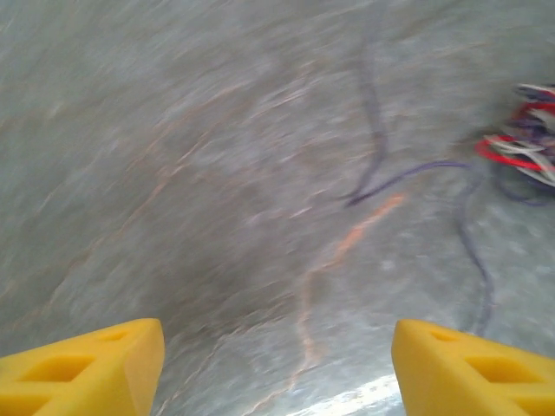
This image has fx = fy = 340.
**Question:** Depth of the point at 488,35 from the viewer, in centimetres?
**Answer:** 23.0

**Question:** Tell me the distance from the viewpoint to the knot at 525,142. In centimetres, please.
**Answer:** 20.4

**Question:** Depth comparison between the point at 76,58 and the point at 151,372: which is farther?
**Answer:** point at 76,58

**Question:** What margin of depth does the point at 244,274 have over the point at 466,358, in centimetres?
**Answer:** 10.8

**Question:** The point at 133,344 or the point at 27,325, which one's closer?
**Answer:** point at 133,344

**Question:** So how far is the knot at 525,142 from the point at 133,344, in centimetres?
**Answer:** 23.5

